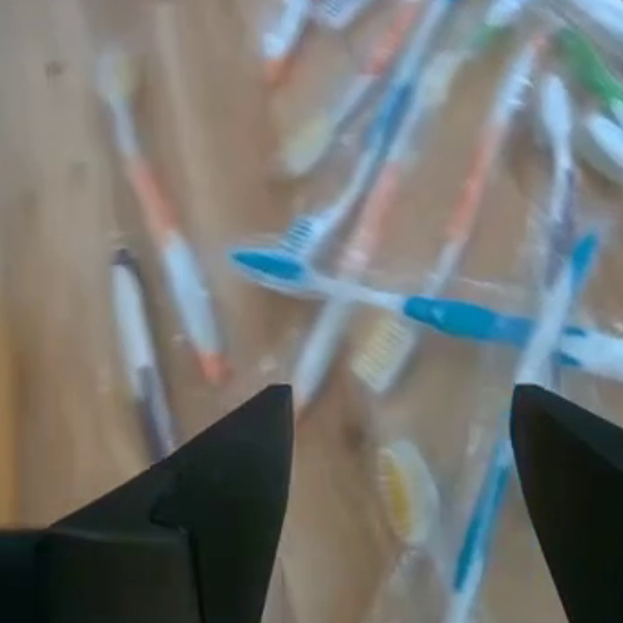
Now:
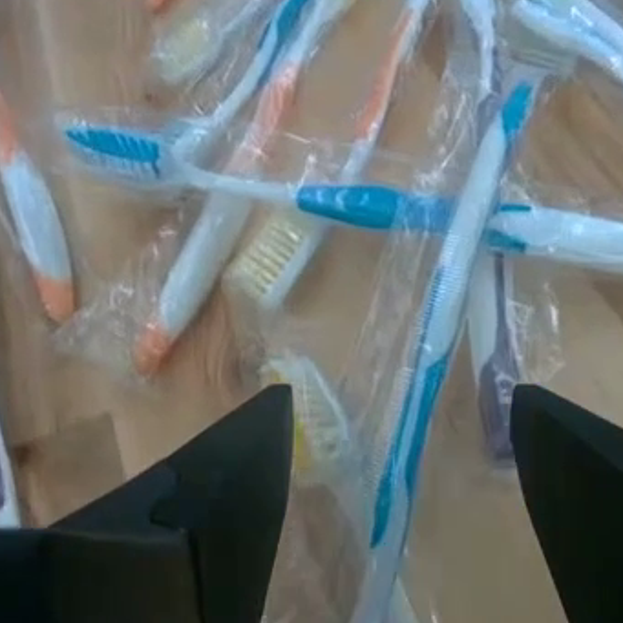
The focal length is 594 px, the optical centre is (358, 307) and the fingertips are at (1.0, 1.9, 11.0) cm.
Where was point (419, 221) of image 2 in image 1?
[500, 336]
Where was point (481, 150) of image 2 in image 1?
[554, 284]
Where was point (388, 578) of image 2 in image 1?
[462, 614]
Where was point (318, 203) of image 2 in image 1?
[421, 313]
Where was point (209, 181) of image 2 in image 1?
[333, 288]
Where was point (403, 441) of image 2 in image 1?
[483, 515]
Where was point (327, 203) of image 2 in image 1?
[428, 314]
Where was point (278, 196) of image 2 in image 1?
[389, 304]
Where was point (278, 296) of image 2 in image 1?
[388, 388]
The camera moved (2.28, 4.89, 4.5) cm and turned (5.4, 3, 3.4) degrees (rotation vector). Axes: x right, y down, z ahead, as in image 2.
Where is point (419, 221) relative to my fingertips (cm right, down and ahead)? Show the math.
Match in image 1: (500, 336)
Lens distortion: small
Without the rotation = (500, 336) rotated by (-5.4, -3, -3.4) degrees = (472, 384)
Parallax in y = 384 - 221 = 163 px
Pixels from centre = 384 - 307 = 77 px
Depth = (focal length * move down - pixels from centre * move ahead) / parallax = (594 * 4.89 - 77 * 4.5) / 163 = (2904.66 - 346.5) / 163 = 2558.16 / 163 = 15.7 cm
Right of the camera = (x - centre x) * depth / focal length = (419 - 358) * 15.7 / 594 = 1.6 cm
Down from the camera = (y - centre y) * depth / focal length = (221 - 307) * 15.7 / 594 = -2.3 cm
From the fingertips = (right, down, depth) - fingertips = (1.6, -2.3, 15.7) - (1.0, 1.9, 11.0) = (0.6, -4.2, 4.7) cm
Between the fingers? no
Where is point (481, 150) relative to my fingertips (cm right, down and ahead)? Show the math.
Match in image 1: (554, 284)
Lens distortion: small
Without the rotation = (554, 284) rotated by (-5.4, -3, -3.4) degrees = (520, 329)
Parallax in y = 329 - 150 = 179 px
Pixels from centre = 329 - 307 = 22 px
Depth = (focal length * move down - pixels from centre * move ahead) / parallax = (594 * 4.89 - 22 * 4.5) / 179 = (2904.66 - 99) / 179 = 2805.66 / 179 = 15.7 cm
Right of the camera = (x - centre x) * depth / focal length = (481 - 358) * 15.7 / 594 = 3.3 cm
Down from the camera = (y - centre y) * depth / focal length = (150 - 307) * 15.7 / 594 = -4.1 cm
From the fingertips = (right, down, depth) - fingertips = (3.3, -4.1, 15.7) - (1.0, 1.9, 11.0) = (2.3, -6.0, 4.7) cm
Between the fingers? no
